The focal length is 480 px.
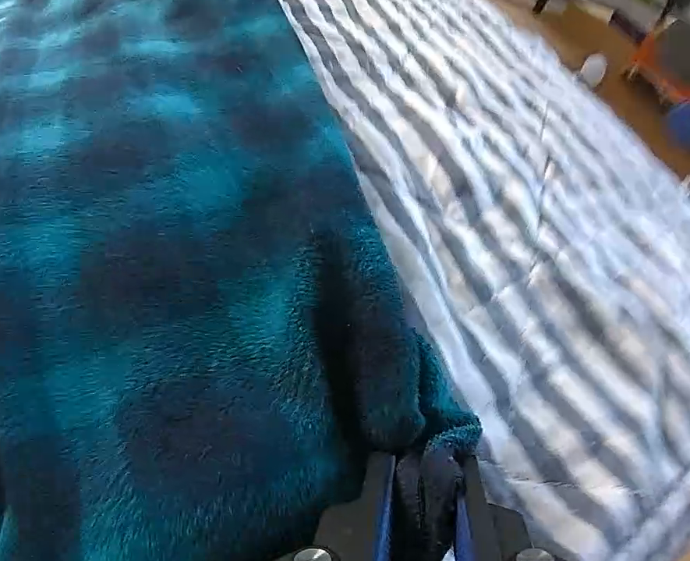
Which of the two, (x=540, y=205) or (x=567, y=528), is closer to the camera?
(x=567, y=528)

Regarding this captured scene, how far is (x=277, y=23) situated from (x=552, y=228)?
19.9 centimetres

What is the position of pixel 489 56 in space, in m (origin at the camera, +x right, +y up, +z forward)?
(0.106, 0.181, 0.338)

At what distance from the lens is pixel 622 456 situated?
0.160 metres

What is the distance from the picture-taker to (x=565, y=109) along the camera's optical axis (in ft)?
1.061

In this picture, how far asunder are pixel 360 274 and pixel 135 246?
82 mm

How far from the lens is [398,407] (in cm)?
12.6

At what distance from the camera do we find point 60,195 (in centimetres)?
16.9

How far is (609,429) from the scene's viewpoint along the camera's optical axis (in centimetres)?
16.7

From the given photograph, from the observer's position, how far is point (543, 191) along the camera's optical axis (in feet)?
0.818

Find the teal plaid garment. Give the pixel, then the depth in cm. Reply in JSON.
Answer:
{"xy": [90, 260], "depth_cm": 15.5}

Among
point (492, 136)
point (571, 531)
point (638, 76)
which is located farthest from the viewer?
point (638, 76)

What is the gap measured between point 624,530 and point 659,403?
6.9cm

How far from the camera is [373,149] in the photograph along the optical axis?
0.749 ft

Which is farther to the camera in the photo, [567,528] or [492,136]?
[492,136]

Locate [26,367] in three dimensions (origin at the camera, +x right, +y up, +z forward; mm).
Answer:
(-106, -23, 129)

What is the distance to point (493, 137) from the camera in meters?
0.268

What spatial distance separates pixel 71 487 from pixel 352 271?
110mm
